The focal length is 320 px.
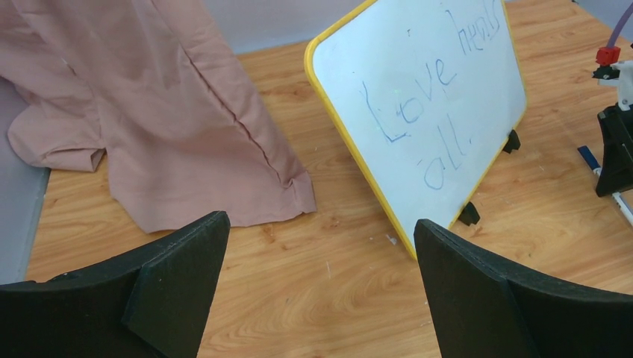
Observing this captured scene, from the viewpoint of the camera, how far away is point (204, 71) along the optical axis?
1.042 ft

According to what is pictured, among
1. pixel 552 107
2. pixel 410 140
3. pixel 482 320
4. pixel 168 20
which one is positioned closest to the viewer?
pixel 482 320

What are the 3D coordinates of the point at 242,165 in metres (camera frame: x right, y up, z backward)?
(-0.113, 0.023, -0.461)

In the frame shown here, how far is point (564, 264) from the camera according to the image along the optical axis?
40.0 cm

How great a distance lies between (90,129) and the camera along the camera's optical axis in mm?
513

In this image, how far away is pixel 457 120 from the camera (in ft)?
1.302

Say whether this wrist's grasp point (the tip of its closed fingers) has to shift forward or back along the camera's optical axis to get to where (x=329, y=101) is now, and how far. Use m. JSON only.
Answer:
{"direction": "forward", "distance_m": 0.131}

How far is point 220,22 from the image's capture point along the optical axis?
2.063 feet

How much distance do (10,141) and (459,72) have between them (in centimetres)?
67.6

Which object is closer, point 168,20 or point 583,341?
point 583,341

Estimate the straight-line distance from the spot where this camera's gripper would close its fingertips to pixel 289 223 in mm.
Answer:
304

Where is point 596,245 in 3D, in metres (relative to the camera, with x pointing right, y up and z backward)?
(0.355, -0.082, -0.411)

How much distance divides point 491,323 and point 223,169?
44.5 centimetres

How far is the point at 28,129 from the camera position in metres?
0.508

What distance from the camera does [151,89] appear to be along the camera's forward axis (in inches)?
15.73

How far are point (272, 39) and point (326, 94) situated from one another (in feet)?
1.572

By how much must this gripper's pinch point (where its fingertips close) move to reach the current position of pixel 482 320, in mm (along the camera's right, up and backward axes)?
(43, -18, 65)

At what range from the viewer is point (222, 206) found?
45.9 centimetres

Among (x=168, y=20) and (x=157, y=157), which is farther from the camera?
(x=157, y=157)

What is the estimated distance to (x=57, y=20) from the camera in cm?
35.7

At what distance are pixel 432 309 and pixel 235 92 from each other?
0.298 meters

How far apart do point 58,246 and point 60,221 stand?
1.66 inches

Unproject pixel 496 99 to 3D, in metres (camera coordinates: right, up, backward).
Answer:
(0.244, 0.116, -0.449)

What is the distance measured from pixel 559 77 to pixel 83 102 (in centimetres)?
81.8

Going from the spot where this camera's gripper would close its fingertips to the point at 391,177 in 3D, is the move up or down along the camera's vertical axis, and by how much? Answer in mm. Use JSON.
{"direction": "up", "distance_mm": 23}

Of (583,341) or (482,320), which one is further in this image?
(482,320)

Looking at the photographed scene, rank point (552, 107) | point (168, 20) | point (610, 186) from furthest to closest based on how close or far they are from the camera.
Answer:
point (552, 107) > point (610, 186) > point (168, 20)
